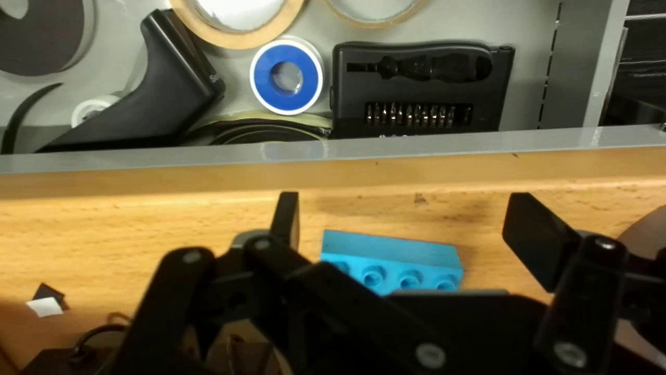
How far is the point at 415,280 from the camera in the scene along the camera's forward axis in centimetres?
18.4

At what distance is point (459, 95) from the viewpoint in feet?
1.003

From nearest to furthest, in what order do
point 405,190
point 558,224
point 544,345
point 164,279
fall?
point 544,345 < point 164,279 < point 558,224 < point 405,190

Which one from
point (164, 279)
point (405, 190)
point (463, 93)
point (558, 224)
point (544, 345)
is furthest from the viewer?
point (463, 93)

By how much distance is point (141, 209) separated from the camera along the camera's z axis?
0.623 feet

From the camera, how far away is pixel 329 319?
0.272ft

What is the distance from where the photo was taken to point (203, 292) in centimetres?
9.9

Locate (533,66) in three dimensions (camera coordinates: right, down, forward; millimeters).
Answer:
(159, -98, 307)

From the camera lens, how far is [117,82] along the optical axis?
0.324m

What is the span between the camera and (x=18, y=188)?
203mm

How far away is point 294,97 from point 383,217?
0.517 ft

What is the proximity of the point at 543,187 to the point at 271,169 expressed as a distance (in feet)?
0.453

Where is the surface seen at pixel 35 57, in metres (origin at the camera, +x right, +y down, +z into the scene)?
(-0.243, -0.107, 0.311)

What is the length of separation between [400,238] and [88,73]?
0.299m

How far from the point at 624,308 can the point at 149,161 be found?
0.236 meters

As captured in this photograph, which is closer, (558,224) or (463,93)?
(558,224)

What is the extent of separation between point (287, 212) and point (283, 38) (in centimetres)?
20.7

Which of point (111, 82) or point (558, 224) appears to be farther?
point (111, 82)

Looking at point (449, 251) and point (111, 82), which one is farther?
point (111, 82)

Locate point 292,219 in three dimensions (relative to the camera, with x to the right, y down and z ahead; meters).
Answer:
(-0.015, 0.010, 0.132)

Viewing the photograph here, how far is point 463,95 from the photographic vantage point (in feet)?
1.003

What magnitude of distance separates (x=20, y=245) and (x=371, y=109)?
0.802ft

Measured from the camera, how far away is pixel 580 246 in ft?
0.380
